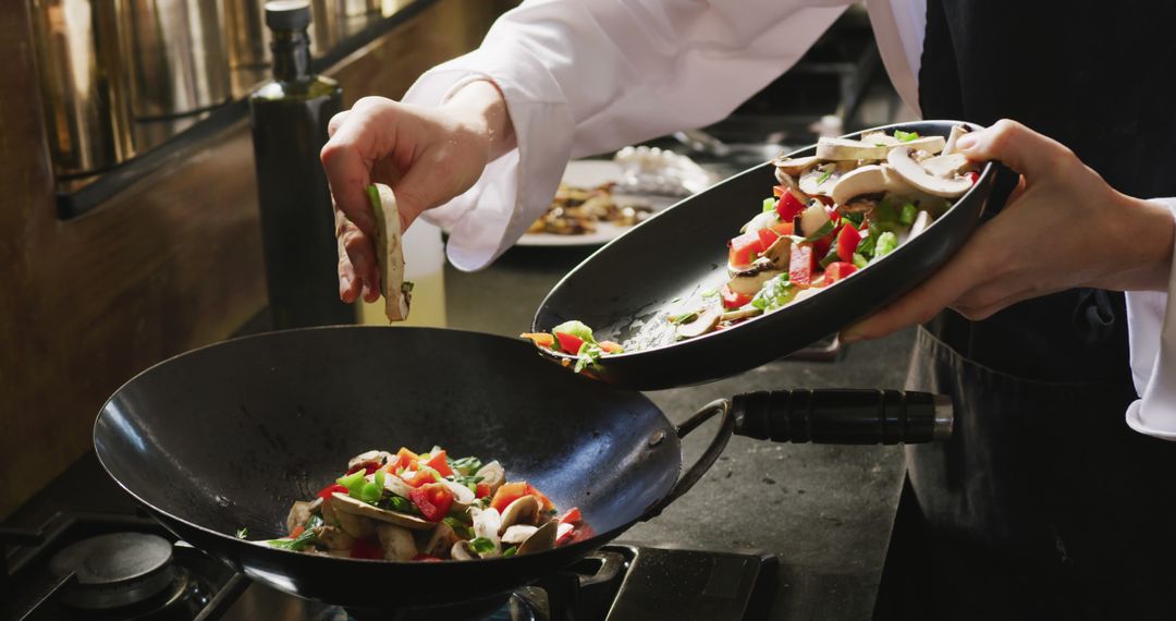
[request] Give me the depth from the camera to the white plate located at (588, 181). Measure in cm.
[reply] 183.2 centimeters
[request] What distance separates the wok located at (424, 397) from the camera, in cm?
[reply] 109.0 centimeters
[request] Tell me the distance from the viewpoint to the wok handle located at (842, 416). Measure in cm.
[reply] 102.6 centimeters
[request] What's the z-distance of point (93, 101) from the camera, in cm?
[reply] 121.6 centimeters
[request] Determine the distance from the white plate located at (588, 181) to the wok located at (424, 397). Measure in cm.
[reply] 76.7 centimeters
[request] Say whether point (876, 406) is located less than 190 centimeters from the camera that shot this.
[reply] yes
